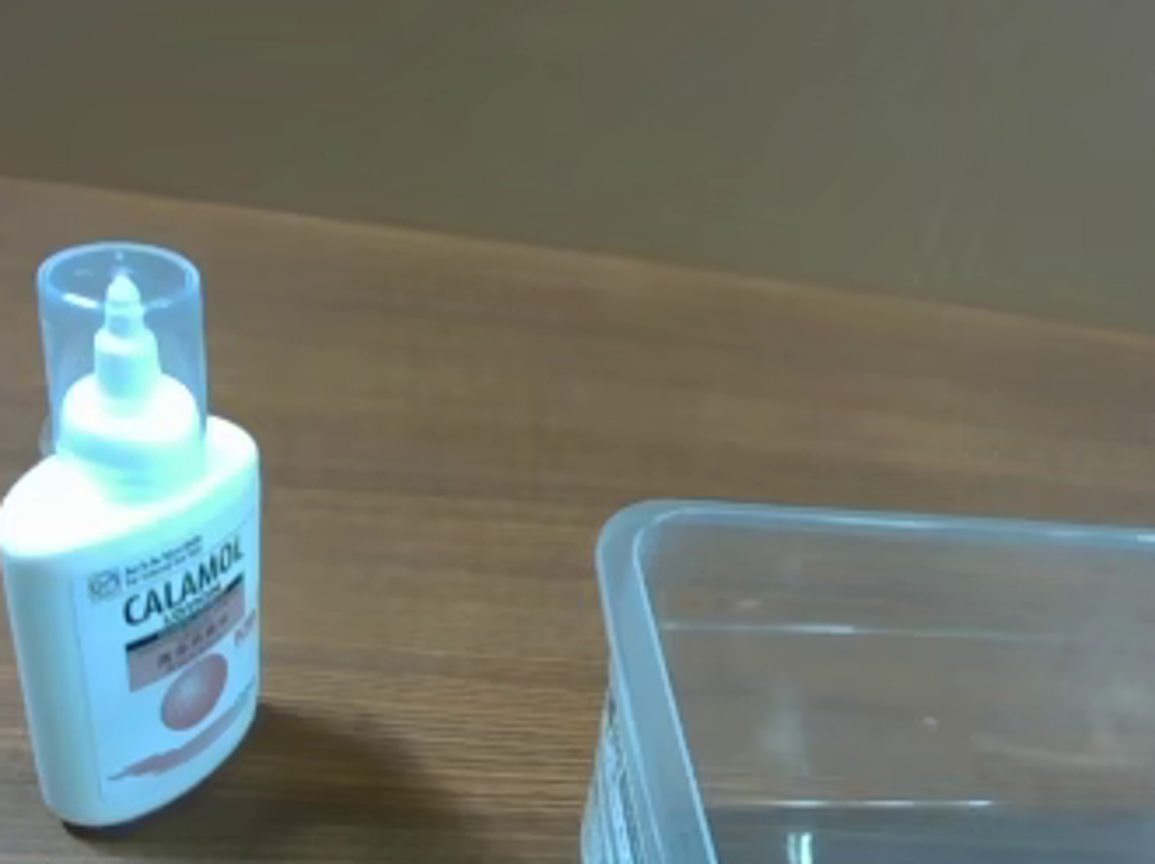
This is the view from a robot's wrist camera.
Width of the white Calamol bottle please. 5.7 cm
How much distance separates the camera from the box at (985,736)? 30.0 cm
